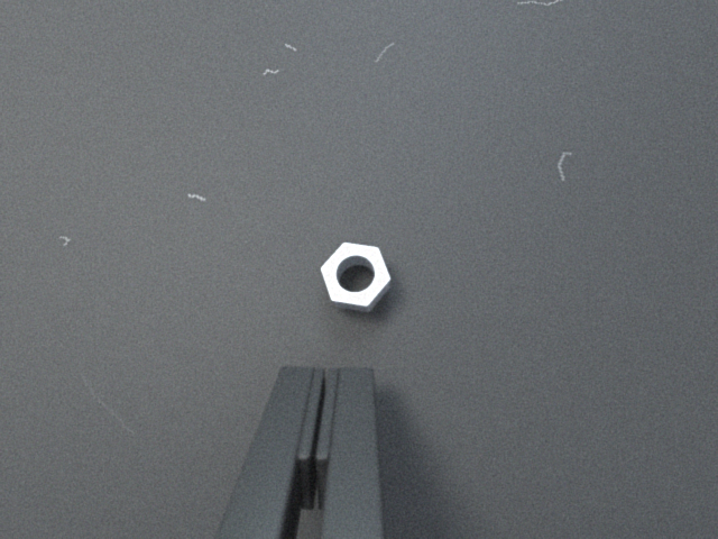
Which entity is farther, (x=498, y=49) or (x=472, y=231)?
(x=498, y=49)

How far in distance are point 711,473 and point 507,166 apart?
0.092 metres

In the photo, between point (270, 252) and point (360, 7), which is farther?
point (360, 7)

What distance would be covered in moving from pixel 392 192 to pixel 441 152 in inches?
0.82

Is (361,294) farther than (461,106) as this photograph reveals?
No

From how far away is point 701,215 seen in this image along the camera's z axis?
0.384ft

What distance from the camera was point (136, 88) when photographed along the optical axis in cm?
15.0

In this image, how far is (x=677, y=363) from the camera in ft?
0.345

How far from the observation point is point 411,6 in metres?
0.151

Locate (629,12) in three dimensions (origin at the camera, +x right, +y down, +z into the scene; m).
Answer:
(0.092, -0.087, 0.142)

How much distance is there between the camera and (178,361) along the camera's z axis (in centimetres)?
11.6

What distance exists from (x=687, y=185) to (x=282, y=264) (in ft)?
0.392

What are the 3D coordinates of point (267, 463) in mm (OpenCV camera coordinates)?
(-17, 35, 75)

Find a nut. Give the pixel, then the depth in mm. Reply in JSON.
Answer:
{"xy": [351, 259], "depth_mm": 117}

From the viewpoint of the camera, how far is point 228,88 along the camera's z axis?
146 mm

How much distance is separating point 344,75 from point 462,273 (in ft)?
0.263

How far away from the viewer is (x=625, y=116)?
5.08 inches

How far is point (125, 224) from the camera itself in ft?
0.434
